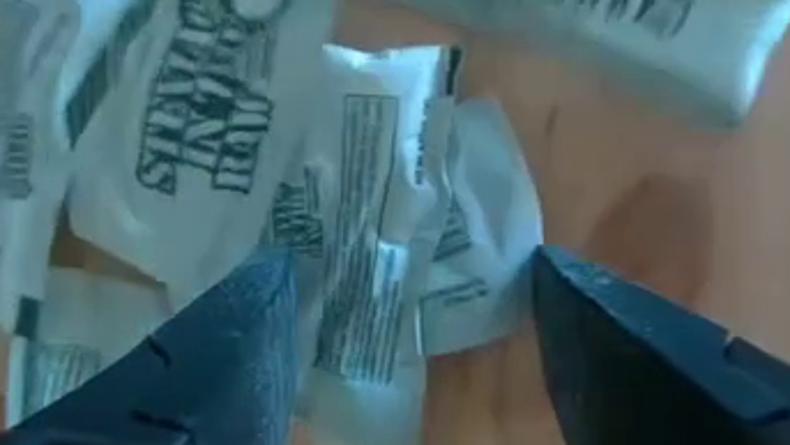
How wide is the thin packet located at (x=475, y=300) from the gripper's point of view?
0.6 inches
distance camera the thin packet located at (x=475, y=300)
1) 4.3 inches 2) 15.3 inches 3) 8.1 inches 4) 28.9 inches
1) 4.3 inches
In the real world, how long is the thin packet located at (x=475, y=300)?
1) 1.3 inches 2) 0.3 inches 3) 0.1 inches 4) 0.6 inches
1) 1.3 inches
